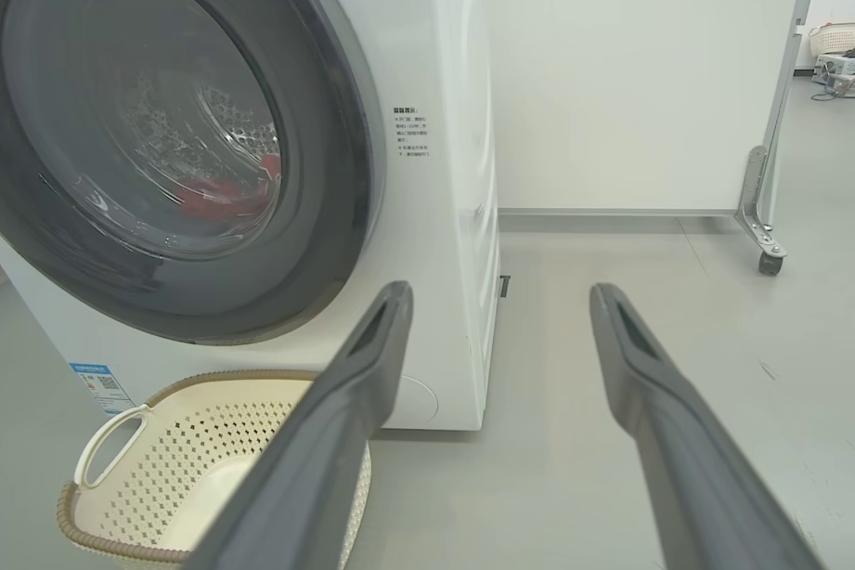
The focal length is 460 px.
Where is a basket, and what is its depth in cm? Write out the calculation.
Location: (138, 512)
Edge pixels: (100, 553), (229, 372)
Span in pixels = √((229 − 100)² + (553 − 372)²) = 222 px
Physical span ≈ 22.3 cm
Distance from the camera = focal length × physical span / span in pixels = 460 × 22.3 / 222 = 46.2 cm
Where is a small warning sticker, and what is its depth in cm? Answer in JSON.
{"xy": [97, 378], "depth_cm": 62.3}
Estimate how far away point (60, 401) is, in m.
0.737
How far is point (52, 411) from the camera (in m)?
0.719
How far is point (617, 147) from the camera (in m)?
1.007
